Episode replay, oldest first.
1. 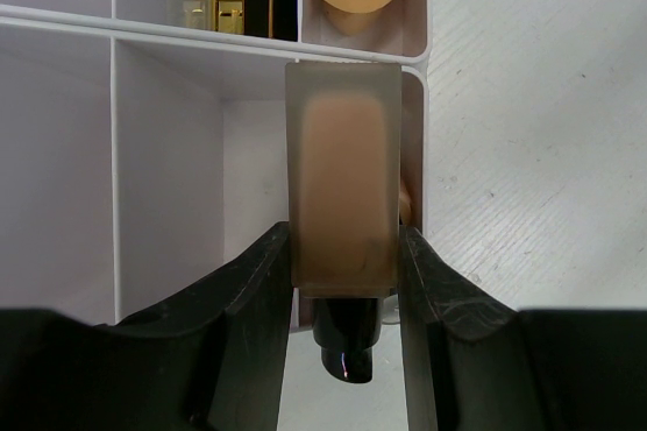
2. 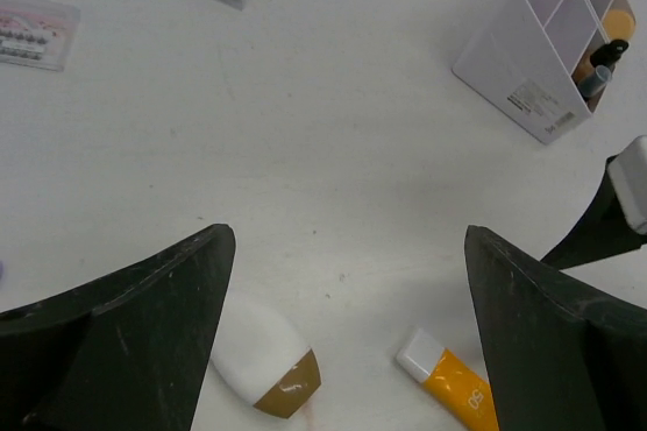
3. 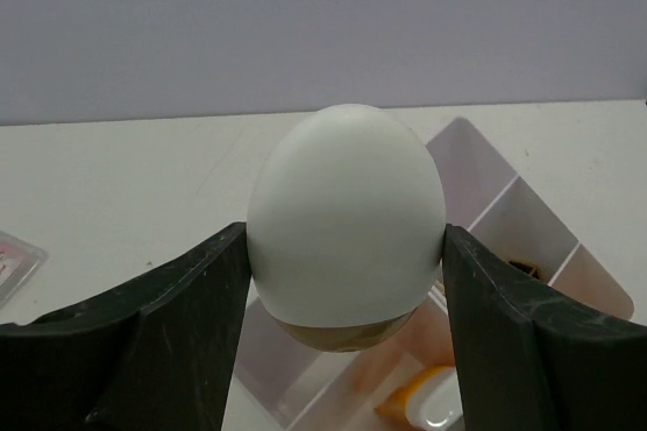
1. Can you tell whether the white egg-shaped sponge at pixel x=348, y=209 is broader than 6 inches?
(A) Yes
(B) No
(B)
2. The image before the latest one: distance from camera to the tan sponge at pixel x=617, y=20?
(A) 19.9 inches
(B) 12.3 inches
(A)
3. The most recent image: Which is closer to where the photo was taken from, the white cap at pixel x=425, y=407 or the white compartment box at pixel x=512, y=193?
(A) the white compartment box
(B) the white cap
(B)
